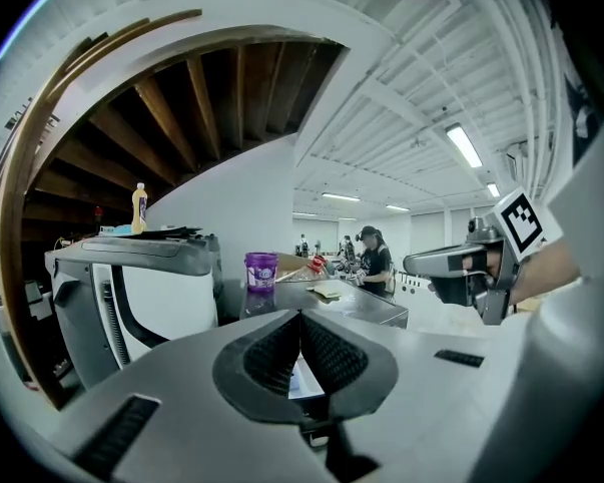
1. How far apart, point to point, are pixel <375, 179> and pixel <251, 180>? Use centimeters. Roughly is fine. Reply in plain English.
The estimated distance from pixel <251, 180> to pixel <375, 179> is 301 cm.
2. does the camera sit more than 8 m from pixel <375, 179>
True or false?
False
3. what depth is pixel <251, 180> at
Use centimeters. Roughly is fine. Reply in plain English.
The range from the camera to pixel <251, 180> is 160 cm.
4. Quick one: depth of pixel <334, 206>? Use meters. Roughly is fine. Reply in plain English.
Along the camera's viewing axis, pixel <334, 206> is 5.14 m out.
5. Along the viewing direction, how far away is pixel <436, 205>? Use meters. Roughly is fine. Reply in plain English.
The z-distance from the camera to pixel <436, 205> is 4.51 m.
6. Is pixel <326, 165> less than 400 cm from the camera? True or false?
True
